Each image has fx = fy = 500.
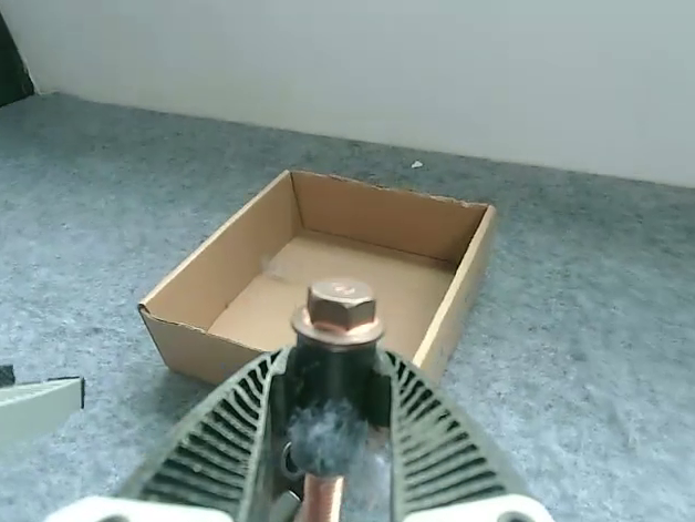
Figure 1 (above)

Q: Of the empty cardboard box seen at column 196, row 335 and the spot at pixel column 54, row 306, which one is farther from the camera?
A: spot at pixel column 54, row 306
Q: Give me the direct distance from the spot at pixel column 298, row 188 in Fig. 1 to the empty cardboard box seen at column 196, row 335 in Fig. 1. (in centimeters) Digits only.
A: 15.4
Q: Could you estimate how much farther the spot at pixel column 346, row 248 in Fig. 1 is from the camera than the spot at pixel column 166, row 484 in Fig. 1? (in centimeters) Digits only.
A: 28.6
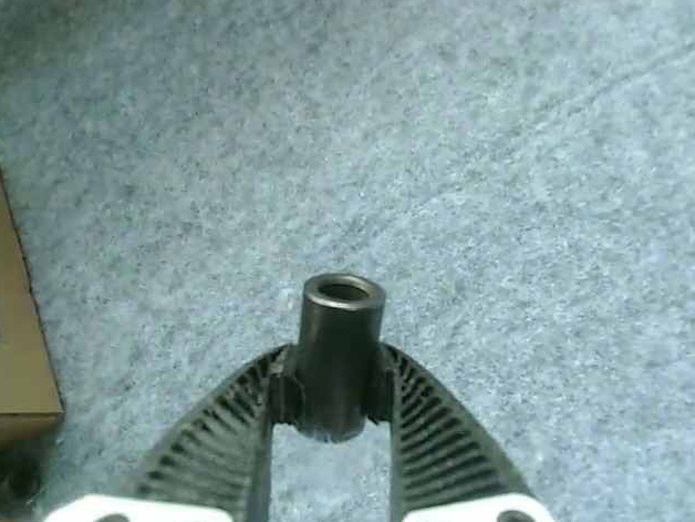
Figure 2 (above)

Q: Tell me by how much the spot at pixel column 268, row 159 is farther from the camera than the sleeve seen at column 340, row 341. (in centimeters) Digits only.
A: 13.2
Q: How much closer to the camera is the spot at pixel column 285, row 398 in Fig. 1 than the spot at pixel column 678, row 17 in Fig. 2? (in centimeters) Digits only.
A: 8.5
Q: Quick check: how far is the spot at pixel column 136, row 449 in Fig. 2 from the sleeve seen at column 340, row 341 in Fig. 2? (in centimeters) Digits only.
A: 15.5
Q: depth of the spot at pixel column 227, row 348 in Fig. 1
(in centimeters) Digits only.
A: 24.5
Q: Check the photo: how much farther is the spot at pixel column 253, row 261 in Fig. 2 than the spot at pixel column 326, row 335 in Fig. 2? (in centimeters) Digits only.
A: 12.0
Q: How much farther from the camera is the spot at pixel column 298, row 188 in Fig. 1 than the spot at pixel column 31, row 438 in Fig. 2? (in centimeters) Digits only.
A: 14.1
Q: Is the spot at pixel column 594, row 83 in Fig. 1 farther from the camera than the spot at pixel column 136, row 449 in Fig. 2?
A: Yes
